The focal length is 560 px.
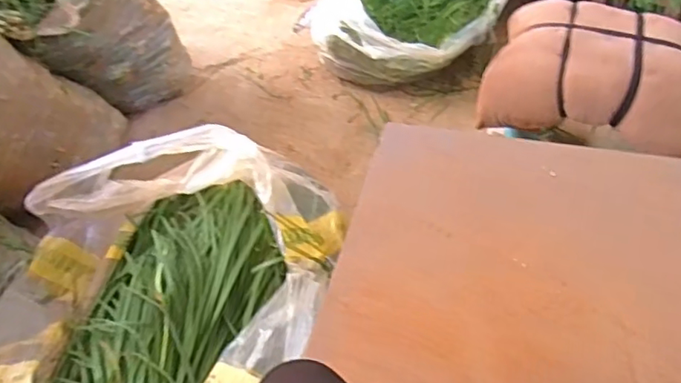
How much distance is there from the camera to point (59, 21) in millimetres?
1045

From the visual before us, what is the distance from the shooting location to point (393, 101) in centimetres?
140.8

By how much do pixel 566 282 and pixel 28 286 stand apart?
722 mm

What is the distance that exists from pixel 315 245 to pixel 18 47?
664 millimetres

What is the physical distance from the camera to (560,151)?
2.564 ft

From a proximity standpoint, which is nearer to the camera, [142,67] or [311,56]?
[142,67]

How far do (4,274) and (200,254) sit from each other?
329 mm

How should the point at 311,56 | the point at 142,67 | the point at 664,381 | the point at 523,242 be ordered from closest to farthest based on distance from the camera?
the point at 664,381
the point at 523,242
the point at 142,67
the point at 311,56

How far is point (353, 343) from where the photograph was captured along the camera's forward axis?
0.583 meters

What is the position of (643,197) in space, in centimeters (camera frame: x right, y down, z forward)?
(39.9, 0.8, 70.1)

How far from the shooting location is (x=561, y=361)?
0.561 m

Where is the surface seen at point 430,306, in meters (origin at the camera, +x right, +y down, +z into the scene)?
(0.100, 0.124, 0.606)

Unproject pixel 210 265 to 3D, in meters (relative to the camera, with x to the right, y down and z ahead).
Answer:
(-0.160, 0.092, 0.736)

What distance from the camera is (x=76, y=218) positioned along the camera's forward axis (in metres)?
0.886

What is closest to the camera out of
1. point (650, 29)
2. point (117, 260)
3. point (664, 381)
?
point (664, 381)

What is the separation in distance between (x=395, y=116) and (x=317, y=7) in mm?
385

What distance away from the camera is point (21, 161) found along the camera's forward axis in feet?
3.168

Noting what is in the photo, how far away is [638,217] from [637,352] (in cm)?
20.0

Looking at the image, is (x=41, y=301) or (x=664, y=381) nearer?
(x=664, y=381)

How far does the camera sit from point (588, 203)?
0.713 metres

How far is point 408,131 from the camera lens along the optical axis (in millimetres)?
785

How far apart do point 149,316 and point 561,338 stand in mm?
466

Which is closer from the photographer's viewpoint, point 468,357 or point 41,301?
point 468,357
